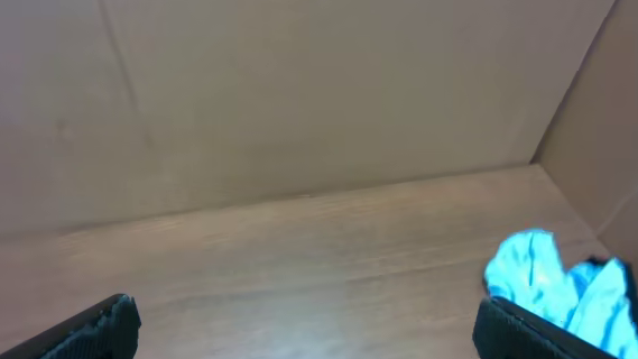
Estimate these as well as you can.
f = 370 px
How far away does the spot at (400, 355) sit from the point where this was shot? Tell me briefly. Answer: Looks like 478 mm.
Which of the spot at (137, 107) and the spot at (449, 141) is the camera farther from? Tell me briefly. Answer: The spot at (449, 141), by depth.
Estimate depth: the spot at (22, 337). Answer in a sentence. Answer: I'd say 485 mm.
Has the spot at (506, 64) got more than 200 mm of space between it and the camera? Answer: yep
How much more remote from the camera is the spot at (332, 102) than the spot at (182, 58)? Answer in a sentence. Answer: I'd say 90 mm.
Estimate the true distance between the spot at (506, 64) and the spot at (449, 141). Tell me briefly. Answer: Straight line: 146 mm.
Estimate how far the spot at (22, 337) lies from the spot at (137, 107) in the physical scene. Answer in a sentence. Answer: That's roughly 361 mm.
